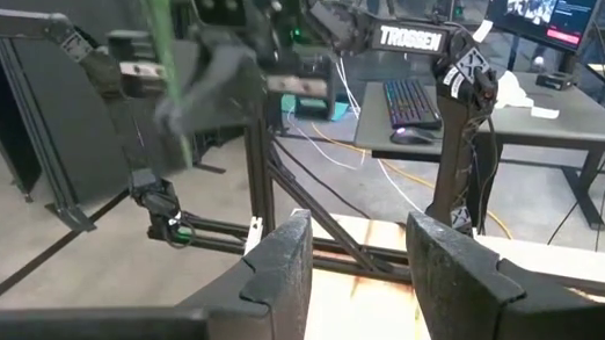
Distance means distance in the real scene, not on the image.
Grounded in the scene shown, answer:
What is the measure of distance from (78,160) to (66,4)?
2.755 feet

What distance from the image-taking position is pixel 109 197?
2449mm

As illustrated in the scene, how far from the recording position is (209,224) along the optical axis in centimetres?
86.9

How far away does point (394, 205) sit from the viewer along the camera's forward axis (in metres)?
2.314

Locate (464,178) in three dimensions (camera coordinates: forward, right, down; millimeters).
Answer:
(590, 263, 13)

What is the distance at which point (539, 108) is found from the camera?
3.542 ft

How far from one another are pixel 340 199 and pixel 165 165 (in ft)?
4.075

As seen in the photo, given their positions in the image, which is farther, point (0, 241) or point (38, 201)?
point (38, 201)

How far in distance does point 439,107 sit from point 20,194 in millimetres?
2824

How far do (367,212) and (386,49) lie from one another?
1.913 metres

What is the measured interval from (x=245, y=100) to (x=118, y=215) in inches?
90.95

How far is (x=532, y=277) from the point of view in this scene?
0.209 ft

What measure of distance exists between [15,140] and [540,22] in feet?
8.790

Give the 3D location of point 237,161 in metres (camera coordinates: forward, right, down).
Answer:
(2.902, -0.492, -0.065)

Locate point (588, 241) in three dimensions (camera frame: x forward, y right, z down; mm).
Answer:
(1949, 1581, 399)

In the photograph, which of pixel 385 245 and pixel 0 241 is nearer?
pixel 385 245

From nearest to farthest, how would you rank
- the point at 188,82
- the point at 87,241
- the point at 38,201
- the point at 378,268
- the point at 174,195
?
the point at 188,82
the point at 378,268
the point at 174,195
the point at 87,241
the point at 38,201

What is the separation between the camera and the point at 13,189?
2.571 metres

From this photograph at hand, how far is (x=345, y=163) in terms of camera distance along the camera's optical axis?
2.822 meters

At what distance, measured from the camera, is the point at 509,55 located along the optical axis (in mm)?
3241

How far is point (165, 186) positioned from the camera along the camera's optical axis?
804mm

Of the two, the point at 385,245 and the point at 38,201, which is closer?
the point at 385,245

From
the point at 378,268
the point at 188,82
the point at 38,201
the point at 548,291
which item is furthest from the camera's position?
the point at 38,201
